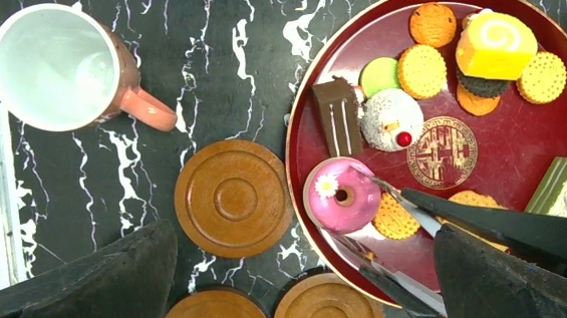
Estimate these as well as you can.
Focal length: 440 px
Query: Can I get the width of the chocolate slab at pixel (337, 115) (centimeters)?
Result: approximately 3.1 centimeters
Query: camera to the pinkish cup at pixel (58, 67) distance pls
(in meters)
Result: approximately 0.337 meters
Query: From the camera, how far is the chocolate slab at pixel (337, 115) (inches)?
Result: approximately 14.4 inches
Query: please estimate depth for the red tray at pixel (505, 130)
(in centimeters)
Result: approximately 41.9 centimeters
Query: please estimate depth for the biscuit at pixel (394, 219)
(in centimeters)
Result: approximately 40.8 centimeters
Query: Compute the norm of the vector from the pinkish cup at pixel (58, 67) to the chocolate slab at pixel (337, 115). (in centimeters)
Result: approximately 22.5 centimeters
